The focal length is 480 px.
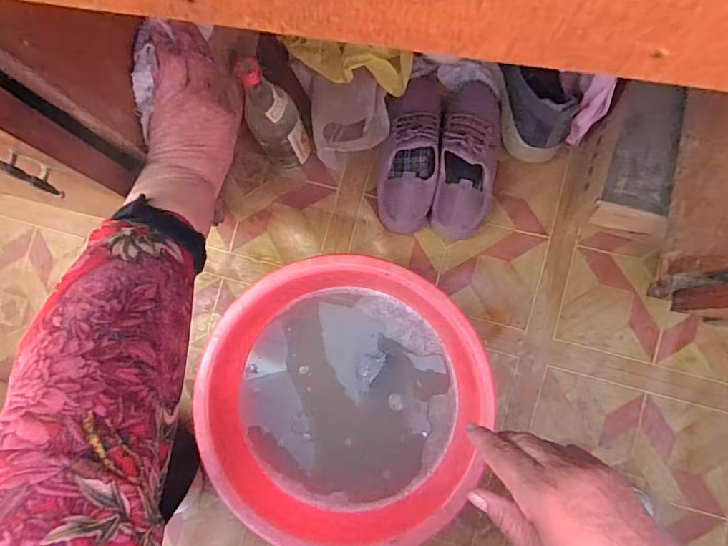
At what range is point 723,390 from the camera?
69.7 cm

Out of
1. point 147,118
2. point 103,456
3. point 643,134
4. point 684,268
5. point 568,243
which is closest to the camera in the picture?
point 103,456

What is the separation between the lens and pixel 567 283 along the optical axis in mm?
719

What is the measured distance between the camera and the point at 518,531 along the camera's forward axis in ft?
0.978

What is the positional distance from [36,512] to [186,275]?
17.9 cm

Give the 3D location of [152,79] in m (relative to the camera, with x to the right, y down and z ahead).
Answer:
(-0.171, -0.156, 0.384)

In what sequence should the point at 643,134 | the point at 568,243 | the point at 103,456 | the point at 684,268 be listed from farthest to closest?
the point at 568,243 > the point at 643,134 > the point at 684,268 > the point at 103,456

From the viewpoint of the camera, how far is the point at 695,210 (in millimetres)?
524

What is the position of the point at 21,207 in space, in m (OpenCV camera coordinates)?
(-0.551, -0.104, 0.751)

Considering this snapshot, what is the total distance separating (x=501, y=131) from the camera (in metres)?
0.730

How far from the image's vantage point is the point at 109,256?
0.312 meters

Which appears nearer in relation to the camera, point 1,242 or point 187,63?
point 187,63

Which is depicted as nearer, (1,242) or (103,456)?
(103,456)

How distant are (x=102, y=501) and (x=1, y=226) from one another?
740 millimetres

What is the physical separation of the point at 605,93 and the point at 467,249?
270mm

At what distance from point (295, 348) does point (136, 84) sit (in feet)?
2.664

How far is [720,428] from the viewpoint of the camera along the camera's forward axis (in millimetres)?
693

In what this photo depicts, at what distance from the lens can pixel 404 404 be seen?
67.9 centimetres

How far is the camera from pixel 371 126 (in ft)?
2.310

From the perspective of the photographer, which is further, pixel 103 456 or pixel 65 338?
pixel 65 338

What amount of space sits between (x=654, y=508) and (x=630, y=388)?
0.167 metres

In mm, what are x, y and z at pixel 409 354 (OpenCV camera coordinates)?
(65, 118, 685)

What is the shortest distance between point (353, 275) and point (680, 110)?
17.54 inches
